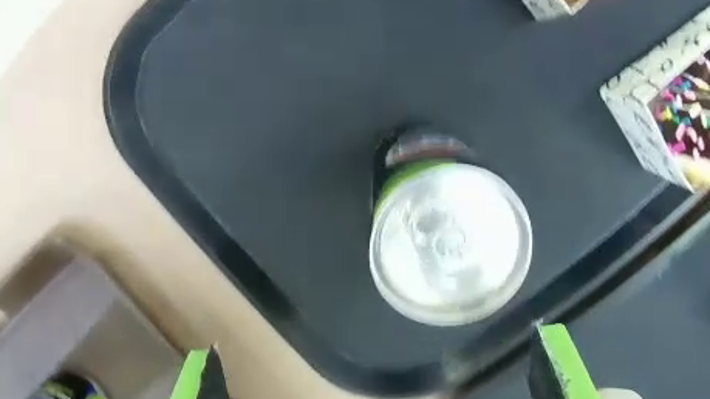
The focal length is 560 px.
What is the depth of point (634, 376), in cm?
30.3
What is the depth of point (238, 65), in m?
0.275
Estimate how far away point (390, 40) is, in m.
0.267
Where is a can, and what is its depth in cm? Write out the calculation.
Position in the image: (450, 229)
Edge pixels: (372, 221), (532, 230)
Apparent span = sqrt((532 - 372)^2 + (230 - 221)^2) = 160 px
True span ≈ 5.0 cm
Distance from the camera = focal length * true span / apparent span = 560 * 5.0 / 160 = 17.5 cm
